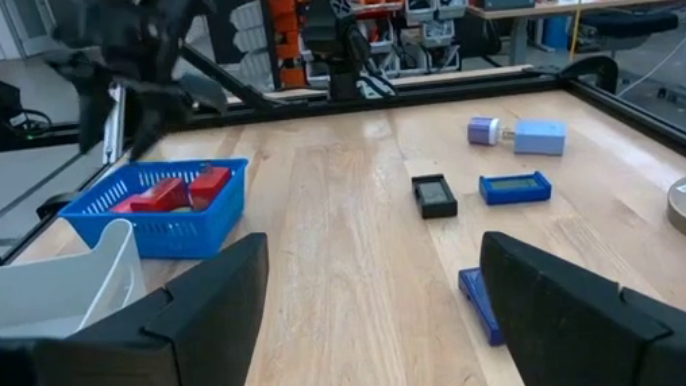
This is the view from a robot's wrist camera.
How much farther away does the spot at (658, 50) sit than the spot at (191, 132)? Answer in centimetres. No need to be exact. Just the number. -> 212
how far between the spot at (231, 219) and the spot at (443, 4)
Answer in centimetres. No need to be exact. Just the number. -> 201
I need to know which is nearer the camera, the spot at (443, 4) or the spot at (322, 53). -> spot at (322, 53)
